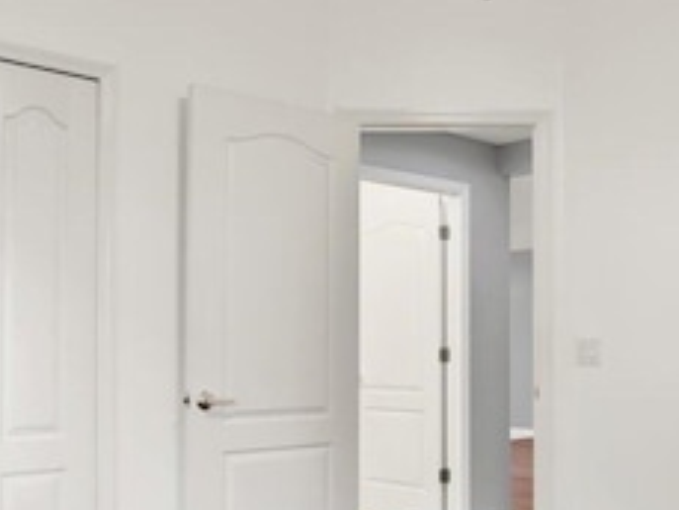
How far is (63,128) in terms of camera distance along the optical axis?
328 cm

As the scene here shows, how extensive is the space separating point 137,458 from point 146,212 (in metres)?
0.86

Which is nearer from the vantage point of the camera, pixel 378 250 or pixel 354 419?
pixel 354 419

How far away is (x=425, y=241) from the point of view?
5726mm

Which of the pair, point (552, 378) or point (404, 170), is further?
point (404, 170)

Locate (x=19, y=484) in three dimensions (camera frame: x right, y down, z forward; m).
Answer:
(-1.02, 0.75, 3.08)

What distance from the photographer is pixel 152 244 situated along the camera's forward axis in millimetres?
3378

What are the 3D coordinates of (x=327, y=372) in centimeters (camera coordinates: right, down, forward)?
(-4, 46, 365)

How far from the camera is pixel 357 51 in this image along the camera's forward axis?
3.82 m

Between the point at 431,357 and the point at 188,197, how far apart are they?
2568 millimetres

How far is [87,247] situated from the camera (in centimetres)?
329

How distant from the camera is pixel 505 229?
5.88 m

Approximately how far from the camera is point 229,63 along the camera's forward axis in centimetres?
361

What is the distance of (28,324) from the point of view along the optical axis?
3137 mm

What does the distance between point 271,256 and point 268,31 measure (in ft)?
2.86

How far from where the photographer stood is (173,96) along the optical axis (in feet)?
11.4

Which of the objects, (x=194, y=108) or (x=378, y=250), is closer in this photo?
(x=194, y=108)

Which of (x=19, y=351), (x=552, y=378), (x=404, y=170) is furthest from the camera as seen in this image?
(x=404, y=170)

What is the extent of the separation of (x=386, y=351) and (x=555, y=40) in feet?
8.59

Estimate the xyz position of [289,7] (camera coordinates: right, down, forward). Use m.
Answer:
(-0.18, -0.94, 3.77)

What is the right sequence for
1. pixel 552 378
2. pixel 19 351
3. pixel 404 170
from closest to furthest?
pixel 19 351 → pixel 552 378 → pixel 404 170

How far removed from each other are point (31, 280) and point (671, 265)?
7.28ft

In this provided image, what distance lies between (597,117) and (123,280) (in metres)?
1.89
